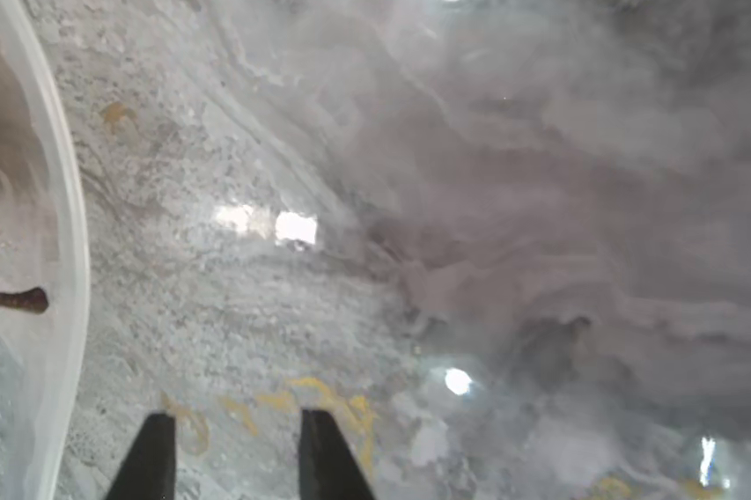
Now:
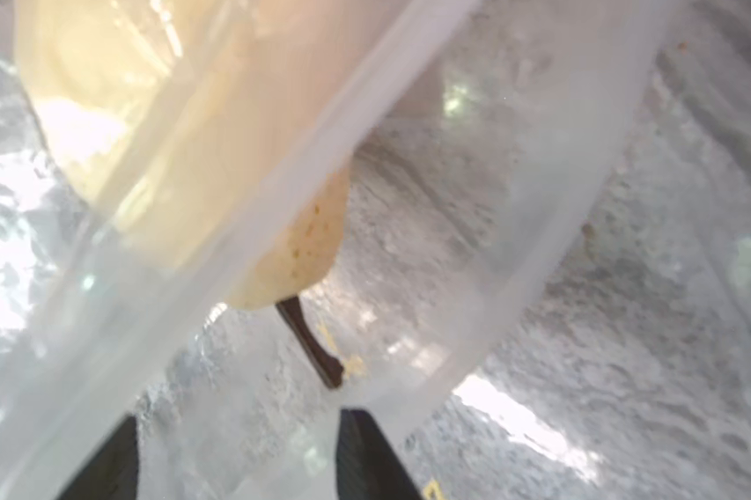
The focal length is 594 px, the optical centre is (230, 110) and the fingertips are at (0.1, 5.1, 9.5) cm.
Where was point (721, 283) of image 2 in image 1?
[221, 109]
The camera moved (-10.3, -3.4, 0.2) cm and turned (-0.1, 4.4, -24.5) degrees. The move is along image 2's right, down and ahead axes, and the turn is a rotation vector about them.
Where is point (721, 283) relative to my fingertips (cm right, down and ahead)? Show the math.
In image 1: (221, 109)
Lens distortion: small
Corrected for the turn = (221, 109) rotated by (0.1, -4.4, 24.5) degrees = (178, 95)
Shift in x = 178 - 721 = -543 px
Pixels from centre = 178 - 230 = -52 px
Depth = (focal length * move right - pixels from centre * move ahead) / shift = (594 * (-10.3) - (-52) * 0.2) / (-543) = (-6118.2 - (-10.4)) / (-543) = -6107.8 / (-543) = 11.2 cm
Right of the camera ≈ 9.3 cm
Down from the camera ≈ 3.1 cm
From the fingertips = (right, down, depth) - fingertips = (9.3, 3.1, 11.2) - (0.1, 5.1, 9.5) = (9.2, -2.0, 1.7) cm
If I closed now, would that point be between the fingertips? no
